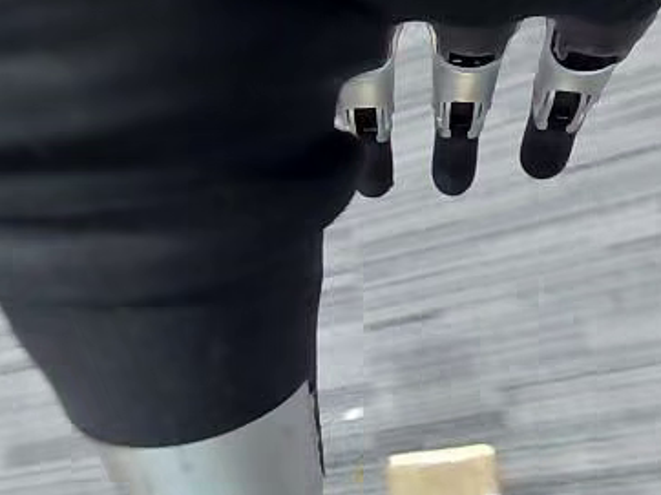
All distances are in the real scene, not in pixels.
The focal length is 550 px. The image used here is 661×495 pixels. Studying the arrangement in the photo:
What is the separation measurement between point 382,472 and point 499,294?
24.4cm

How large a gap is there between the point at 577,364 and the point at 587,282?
0.308ft

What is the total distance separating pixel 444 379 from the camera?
0.613 metres

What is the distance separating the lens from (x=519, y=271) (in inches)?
24.54

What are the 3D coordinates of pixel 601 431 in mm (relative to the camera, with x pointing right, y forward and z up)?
(276, 519, -188)

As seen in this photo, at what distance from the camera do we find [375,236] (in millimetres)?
729

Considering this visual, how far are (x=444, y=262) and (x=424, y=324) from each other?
8.2 centimetres

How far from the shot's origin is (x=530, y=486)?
0.529 m

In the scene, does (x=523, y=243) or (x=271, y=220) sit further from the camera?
(x=523, y=243)

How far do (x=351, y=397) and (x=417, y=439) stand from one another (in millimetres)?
98

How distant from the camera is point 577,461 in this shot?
1.701ft

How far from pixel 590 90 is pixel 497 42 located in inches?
1.11

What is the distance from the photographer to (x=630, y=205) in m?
0.595

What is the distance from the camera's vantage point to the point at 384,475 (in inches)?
23.63

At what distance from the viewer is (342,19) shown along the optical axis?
4.6 centimetres

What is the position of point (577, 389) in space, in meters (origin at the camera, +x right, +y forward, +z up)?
(0.261, 0.545, -0.150)

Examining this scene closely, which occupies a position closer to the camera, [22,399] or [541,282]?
[541,282]

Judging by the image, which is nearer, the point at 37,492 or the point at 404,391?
the point at 404,391

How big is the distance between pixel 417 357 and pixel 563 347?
0.550ft

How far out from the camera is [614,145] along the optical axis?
2.075 ft

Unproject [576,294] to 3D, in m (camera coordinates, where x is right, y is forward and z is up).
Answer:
(0.273, 0.584, -0.052)

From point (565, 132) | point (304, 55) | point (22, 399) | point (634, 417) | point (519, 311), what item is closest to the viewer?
point (304, 55)

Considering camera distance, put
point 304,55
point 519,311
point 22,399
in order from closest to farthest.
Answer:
point 304,55
point 519,311
point 22,399
